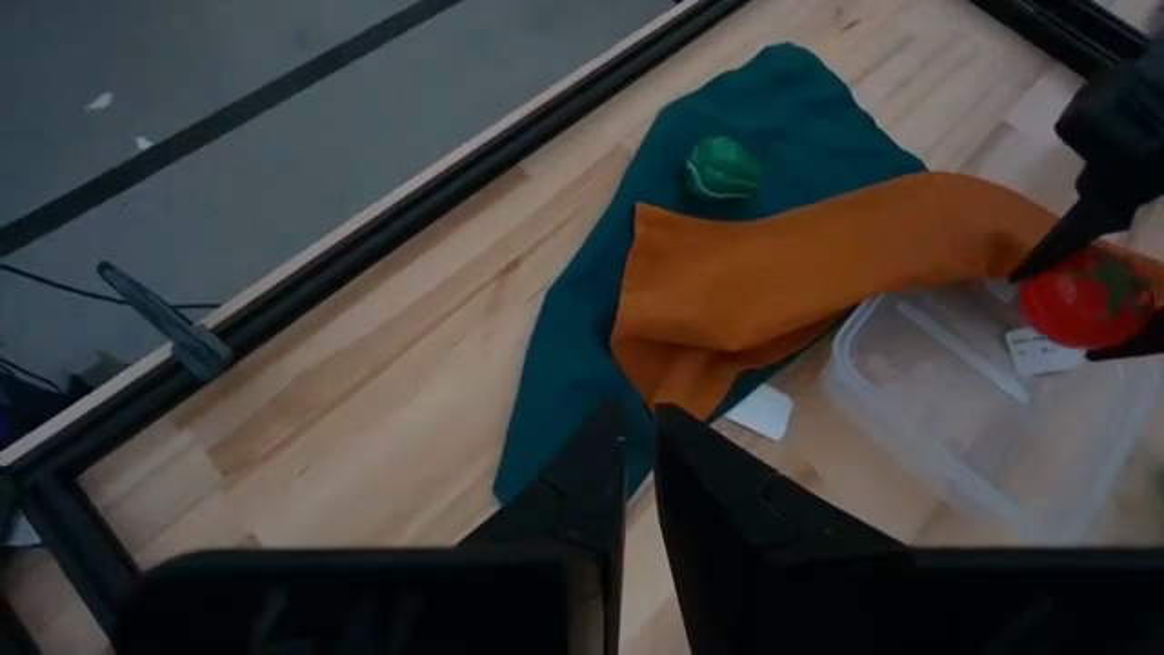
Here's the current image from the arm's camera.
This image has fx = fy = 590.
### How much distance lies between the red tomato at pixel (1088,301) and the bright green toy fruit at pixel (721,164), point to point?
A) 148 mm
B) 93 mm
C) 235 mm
C)

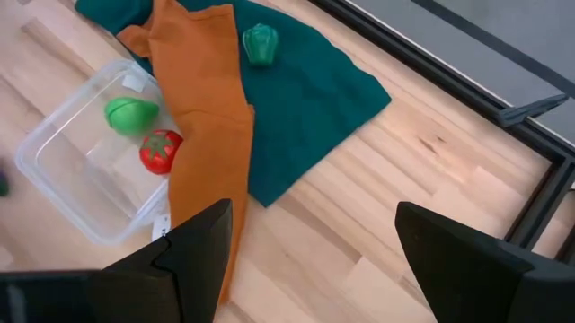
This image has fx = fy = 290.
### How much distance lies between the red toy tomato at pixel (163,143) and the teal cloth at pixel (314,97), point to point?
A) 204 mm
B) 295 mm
A)

